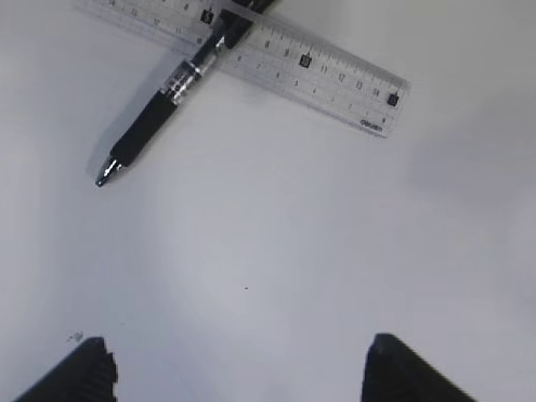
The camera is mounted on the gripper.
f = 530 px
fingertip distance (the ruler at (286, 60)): 18cm
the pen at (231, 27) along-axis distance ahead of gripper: 16cm
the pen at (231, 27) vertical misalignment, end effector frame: up by 6cm
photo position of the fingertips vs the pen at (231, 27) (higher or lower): lower
